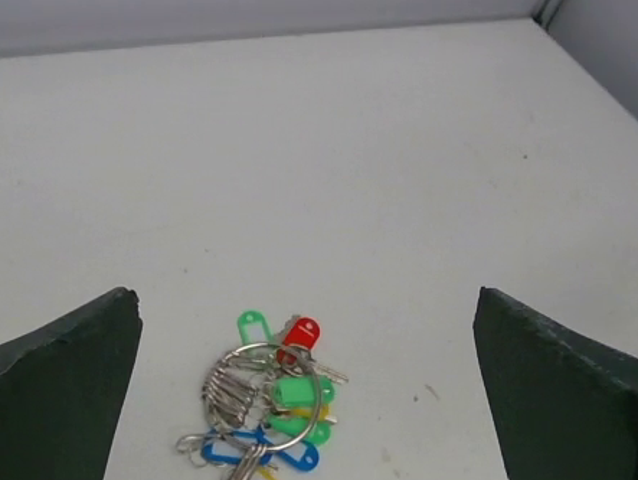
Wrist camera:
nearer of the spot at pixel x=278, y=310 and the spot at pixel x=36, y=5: the spot at pixel x=278, y=310
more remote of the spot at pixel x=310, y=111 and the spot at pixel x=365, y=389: the spot at pixel x=310, y=111
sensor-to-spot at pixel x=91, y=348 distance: 12 cm
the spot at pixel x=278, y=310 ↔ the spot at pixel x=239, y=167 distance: 16 cm
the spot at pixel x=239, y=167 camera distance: 55 cm
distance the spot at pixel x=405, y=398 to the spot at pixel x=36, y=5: 53 cm
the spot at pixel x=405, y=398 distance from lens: 44 cm
